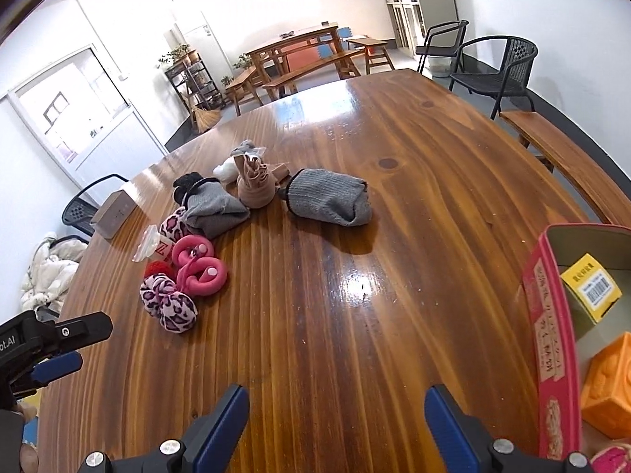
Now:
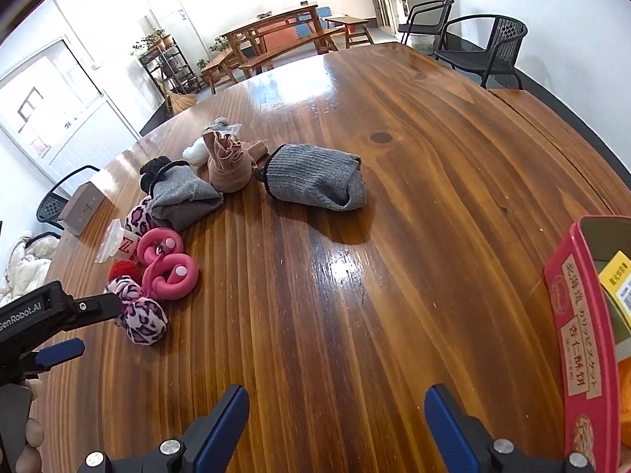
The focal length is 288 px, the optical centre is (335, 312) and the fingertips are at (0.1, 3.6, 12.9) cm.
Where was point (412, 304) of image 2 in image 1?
[404, 304]
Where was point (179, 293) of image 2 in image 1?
[209, 290]
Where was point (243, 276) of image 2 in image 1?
[265, 278]
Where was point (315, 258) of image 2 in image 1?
[326, 265]
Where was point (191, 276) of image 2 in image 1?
[220, 276]
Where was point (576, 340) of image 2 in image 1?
[545, 332]
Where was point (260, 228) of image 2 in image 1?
[281, 239]
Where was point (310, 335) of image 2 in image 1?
[318, 326]
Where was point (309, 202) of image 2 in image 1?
[323, 218]
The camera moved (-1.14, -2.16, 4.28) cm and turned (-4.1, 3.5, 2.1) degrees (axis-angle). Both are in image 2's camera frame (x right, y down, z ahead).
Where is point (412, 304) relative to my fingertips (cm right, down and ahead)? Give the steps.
Match in image 1: (404, 304)
Lens distortion: small
Corrected for the turn = (404, 304) rotated by (4.1, -3.5, -2.1) degrees = (385, 281)
Shift in x = 385 - 412 = -27 px
Pixels from centre = 385 - 335 = 50 px
Depth = (focal length * move right - pixels from centre * move ahead) / shift = (288 * (-1.14) - 50 * 4.28) / (-27) = (-328.32 - 214) / (-27) = -542.32 / (-27) = 20.1 cm
Right of the camera = (x - centre x) * depth / focal length = (412 - 335) * 20.1 / 288 = 5.4 cm
Down from the camera = (y - centre y) * depth / focal length = (304 - 312) * 20.1 / 288 = -0.6 cm
From the fingertips = (right, down, depth) - fingertips = (5.4, -0.6, 20.1) - (0.1, 3.6, 12.9) = (5.3, -4.2, 7.2) cm
Is that point where the fingertips would close? no
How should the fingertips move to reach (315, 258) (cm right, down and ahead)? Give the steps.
Match in image 1: (326, 265)
Lens distortion: small
Corrected for the turn = (326, 265) rotated by (4.1, -3.5, -2.1) degrees = (306, 244)
Shift in y = 244 - 258 = -14 px
Pixels from centre = 244 - 312 = -68 px
Depth = (focal length * move down - pixels from centre * move ahead) / shift = (288 * (-2.16) - (-68) * 4.28) / (-14) = (-622.08 - (-291.04)) / (-14) = -331.04 / (-14) = 23.6 cm
Right of the camera = (x - centre x) * depth / focal length = (315 - 335) * 23.6 / 288 = -1.6 cm
Down from the camera = (y - centre y) * depth / focal length = (258 - 312) * 23.6 / 288 = -4.4 cm
From the fingertips = (right, down, depth) - fingertips = (-1.6, -4.4, 23.6) - (0.1, 3.6, 12.9) = (-1.7, -8.0, 10.7) cm
Is that point where the fingertips would close? no
